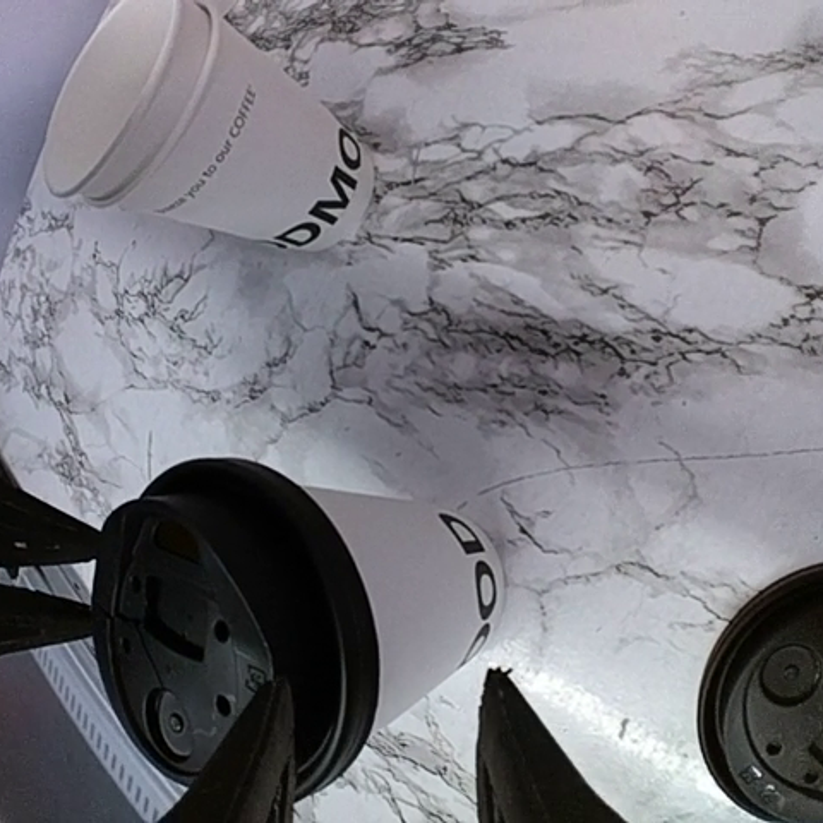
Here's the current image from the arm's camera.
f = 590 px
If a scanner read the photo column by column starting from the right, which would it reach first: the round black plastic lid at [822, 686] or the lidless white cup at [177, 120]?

The round black plastic lid.

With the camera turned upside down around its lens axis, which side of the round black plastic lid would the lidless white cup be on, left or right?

Right.

